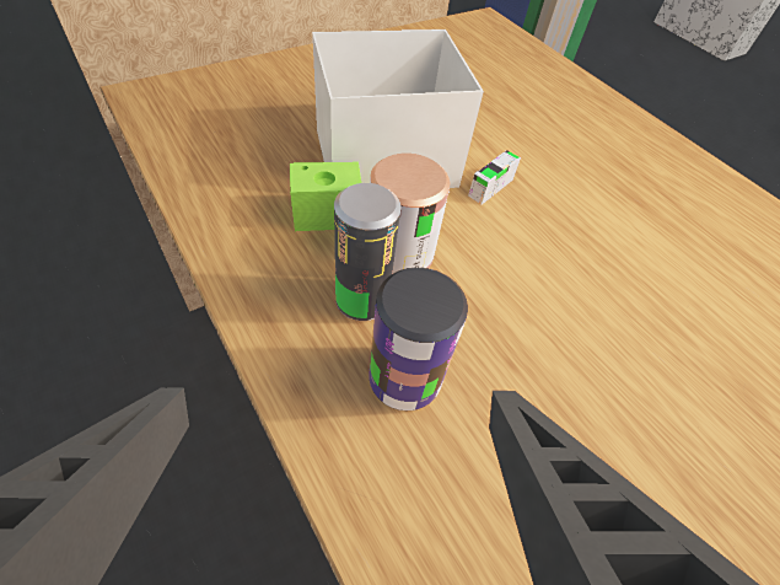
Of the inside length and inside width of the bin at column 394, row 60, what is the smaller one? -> 13.3 cm
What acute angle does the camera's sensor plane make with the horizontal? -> 37°
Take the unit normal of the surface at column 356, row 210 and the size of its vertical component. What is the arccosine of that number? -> 0°
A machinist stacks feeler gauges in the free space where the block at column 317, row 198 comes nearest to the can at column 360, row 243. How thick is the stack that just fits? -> 7.6 cm
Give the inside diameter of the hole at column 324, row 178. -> 2.3 cm
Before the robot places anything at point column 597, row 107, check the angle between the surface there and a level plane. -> 0°
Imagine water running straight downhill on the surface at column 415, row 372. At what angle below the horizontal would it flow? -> 90°
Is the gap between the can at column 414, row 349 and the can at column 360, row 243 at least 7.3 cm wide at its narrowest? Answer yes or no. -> no
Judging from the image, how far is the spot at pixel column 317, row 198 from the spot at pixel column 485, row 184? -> 20.1 cm
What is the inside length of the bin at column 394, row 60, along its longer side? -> 15.6 cm
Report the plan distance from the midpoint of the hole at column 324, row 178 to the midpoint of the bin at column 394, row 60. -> 13.6 cm
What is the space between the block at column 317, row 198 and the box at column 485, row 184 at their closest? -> 13.8 cm
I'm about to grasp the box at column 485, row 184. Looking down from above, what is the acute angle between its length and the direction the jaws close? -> 48°
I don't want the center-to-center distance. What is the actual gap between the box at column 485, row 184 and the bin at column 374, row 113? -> 1.8 cm
